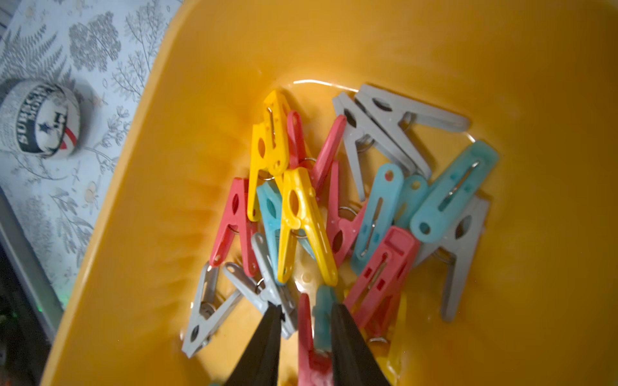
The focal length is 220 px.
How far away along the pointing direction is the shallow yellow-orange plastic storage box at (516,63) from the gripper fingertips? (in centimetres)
About 2.8 centimetres.
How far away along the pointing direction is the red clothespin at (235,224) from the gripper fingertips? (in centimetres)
About 4.8 centimetres.
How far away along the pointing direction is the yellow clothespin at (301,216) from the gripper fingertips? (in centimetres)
About 2.9 centimetres.
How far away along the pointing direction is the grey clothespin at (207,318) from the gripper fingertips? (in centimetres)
About 2.7 centimetres.
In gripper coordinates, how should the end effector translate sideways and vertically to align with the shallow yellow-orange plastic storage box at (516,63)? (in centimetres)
Right by 7.6 centimetres, up by 9.2 centimetres.
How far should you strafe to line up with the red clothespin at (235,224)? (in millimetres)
Left by 44 millimetres.
